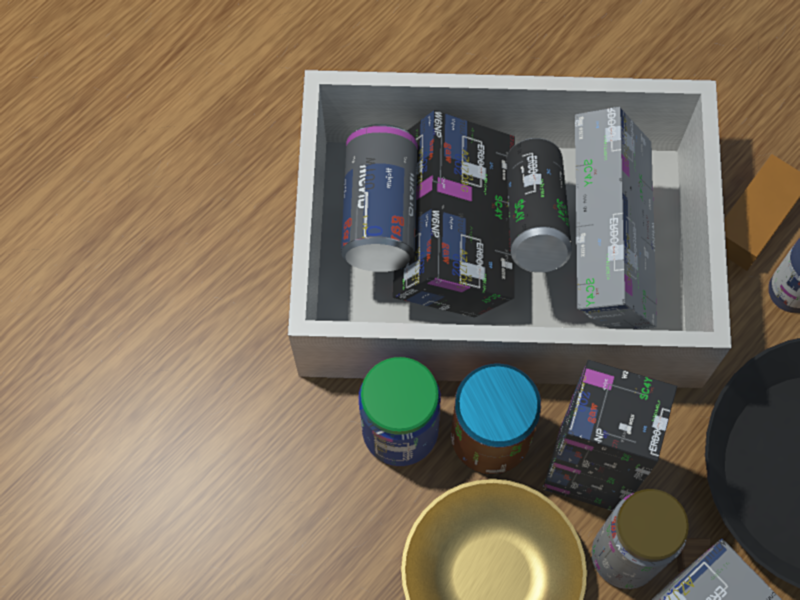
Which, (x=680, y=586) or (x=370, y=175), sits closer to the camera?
(x=680, y=586)

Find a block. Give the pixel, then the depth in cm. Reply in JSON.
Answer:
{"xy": [760, 211], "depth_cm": 128.4}

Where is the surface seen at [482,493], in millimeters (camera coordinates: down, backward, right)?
(173, -1201, 74)

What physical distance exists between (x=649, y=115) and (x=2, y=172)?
641 millimetres

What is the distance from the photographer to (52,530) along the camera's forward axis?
1217mm

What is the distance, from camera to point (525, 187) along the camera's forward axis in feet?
3.927

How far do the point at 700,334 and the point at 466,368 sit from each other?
0.701ft

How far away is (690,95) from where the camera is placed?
1.239 m

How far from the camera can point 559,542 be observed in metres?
1.191

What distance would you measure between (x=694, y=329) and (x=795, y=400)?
0.120 metres

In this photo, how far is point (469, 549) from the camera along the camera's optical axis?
47.46 inches

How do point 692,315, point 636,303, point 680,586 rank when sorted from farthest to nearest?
point 692,315
point 636,303
point 680,586

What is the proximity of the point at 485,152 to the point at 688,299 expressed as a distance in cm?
23.7

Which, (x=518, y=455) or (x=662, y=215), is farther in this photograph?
(x=662, y=215)

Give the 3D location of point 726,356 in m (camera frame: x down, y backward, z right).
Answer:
(0.054, -1.272, 0.310)

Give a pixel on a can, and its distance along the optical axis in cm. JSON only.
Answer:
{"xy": [379, 198], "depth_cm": 119.1}

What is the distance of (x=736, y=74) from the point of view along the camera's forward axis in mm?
1379

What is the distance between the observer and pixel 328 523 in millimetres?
1218

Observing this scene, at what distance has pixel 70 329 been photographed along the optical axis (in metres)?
1.285
